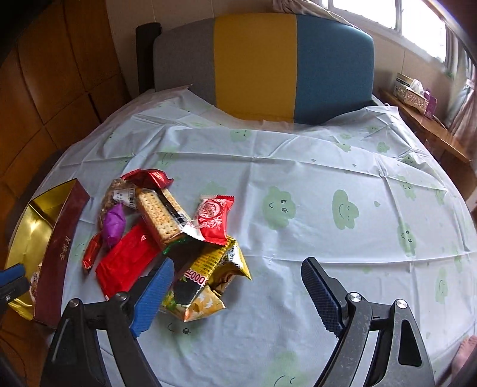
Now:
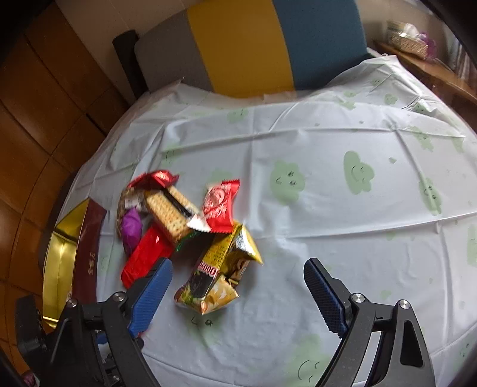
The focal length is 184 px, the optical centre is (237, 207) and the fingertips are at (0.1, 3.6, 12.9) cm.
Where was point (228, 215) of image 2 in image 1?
[223, 228]
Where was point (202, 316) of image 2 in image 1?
[182, 323]
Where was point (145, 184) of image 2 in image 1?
[139, 180]
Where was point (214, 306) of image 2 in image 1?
[198, 315]
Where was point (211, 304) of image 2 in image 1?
[195, 313]
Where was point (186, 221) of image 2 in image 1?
[177, 226]
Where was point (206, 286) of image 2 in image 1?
[192, 294]
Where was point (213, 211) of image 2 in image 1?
[208, 221]
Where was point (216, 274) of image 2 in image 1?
[204, 283]
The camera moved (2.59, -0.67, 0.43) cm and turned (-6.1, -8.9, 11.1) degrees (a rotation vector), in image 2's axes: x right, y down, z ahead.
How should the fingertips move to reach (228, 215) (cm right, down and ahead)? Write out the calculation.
Same point in image 1: (223, 228)
Lens distortion: small
With the camera's turn undone = (223, 228) rotated by (6.1, 8.9, -11.1) degrees = (254, 208)
Shift in x = 254 - 228 = 26 px
Pixels from centre = 254 - 237 = 17 px
Depth = (focal length · move right - pixels from centre · move ahead) / shift = (184 · 2.59 - 17 · 0.43) / 26 = (476.56 - 7.31) / 26 = 469.25 / 26 = 18.0 cm
Right of the camera = (x - centre x) · depth / focal length = (228 - 237) · 18.0 / 184 = -0.9 cm
Down from the camera = (y - centre y) · depth / focal length = (215 - 207) · 18.0 / 184 = 0.8 cm
Offset = (right, down, depth) - fingertips = (-0.9, 0.8, 18.0) - (0.1, 3.6, 12.9) = (-1.0, -2.8, 5.1) cm
Is that point where the fingertips would close? no
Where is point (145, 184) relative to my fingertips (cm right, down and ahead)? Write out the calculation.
Same point in image 1: (139, 180)
Lens distortion: too large to triangulate
Estimated depth ≈ 25.1 cm
Right of the camera ≈ -13.8 cm
Down from the camera ≈ -3.5 cm
Offset = (right, down, depth) - fingertips = (-13.8, -3.5, 25.1) - (0.1, 3.6, 12.9) = (-13.9, -7.1, 12.2) cm
Is that point where the fingertips would close? no
